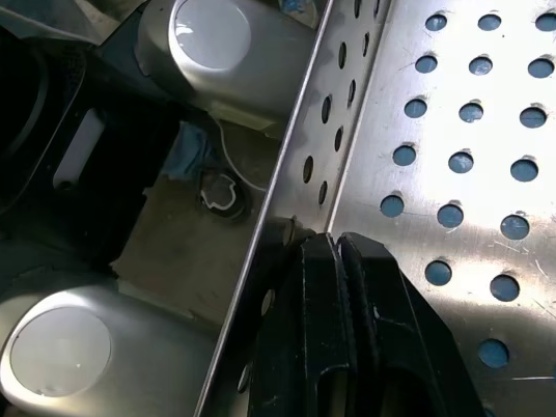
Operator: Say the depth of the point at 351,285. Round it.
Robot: Looking through the camera, the point at 351,285 is about 0.08 m away.
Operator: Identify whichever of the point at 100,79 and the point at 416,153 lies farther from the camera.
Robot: Checking the point at 100,79 against the point at 416,153, the farther from the camera turns out to be the point at 100,79.
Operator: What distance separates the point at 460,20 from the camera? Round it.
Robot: The point at 460,20 lies at roughly 0.13 m from the camera.
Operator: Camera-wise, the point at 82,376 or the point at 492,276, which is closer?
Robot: Comparing the point at 82,376 and the point at 492,276, the smaller distance from the camera belongs to the point at 492,276.
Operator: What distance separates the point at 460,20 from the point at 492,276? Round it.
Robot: Measured in 3D, the distance from the point at 460,20 to the point at 492,276 is 0.08 m.
